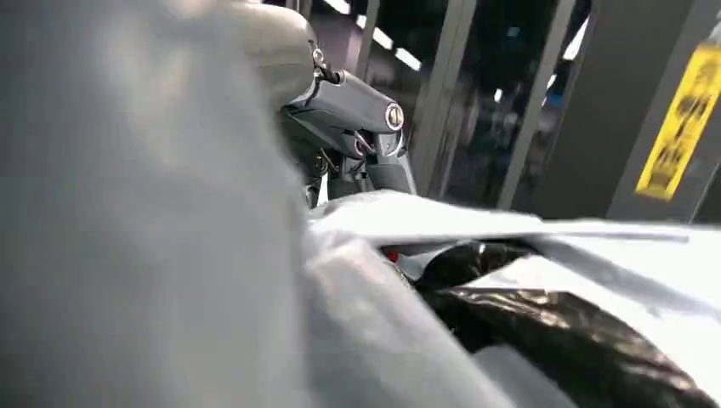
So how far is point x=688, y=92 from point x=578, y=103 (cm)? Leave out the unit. 6
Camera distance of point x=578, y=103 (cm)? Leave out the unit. 24
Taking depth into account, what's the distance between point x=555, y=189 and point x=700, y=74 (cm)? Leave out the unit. 10
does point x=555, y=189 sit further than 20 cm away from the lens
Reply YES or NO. YES
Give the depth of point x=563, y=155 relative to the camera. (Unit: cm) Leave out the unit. 25
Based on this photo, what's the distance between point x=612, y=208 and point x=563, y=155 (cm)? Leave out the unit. 5
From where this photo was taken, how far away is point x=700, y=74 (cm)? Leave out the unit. 21
